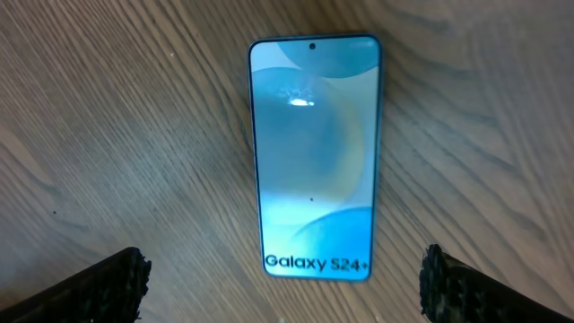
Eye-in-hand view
How long does the phone @ (316, 73) measure from end to end in centimetres?
15.6 centimetres.
gripper aperture needed for the phone @ (316, 73) in centimetres?
7.5 centimetres.
